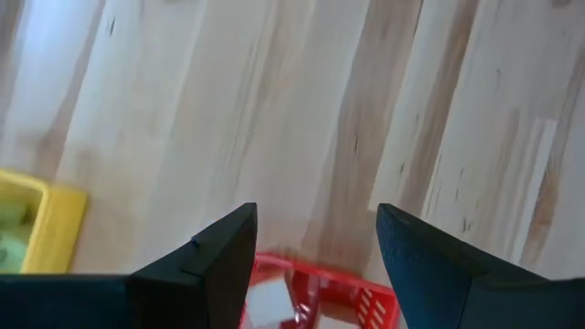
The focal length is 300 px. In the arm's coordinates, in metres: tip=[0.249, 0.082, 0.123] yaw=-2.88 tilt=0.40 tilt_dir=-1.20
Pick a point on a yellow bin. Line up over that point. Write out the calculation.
Yellow bin: at (56, 201)
Spot straight below the gripper: (315, 197)
Error right in the picture ≈ -0.186 m
Error up in the picture ≈ 0.000 m
Picture right, in the arm's axes = (cos(yaw), sin(yaw)) = (cos(-2.88), sin(-2.88)) = (-0.966, -0.259)
Picture up, in the arm's axes = (-sin(yaw), cos(yaw)) = (0.259, -0.966)
Move = error right × picture right + error up × picture up = -0.186 × (-0.966, -0.259) + 0.000 × (0.259, -0.966) = (0.180, 0.048) m
Target = tip + move = (0.249, 0.082) + (0.180, 0.048) = (0.429, 0.130) m
Length of the move = √(0.180² + 0.048²) = 0.186 m
Lined up to begin with (within 0.02 m)? 0.186 ≥ 0.02, so no
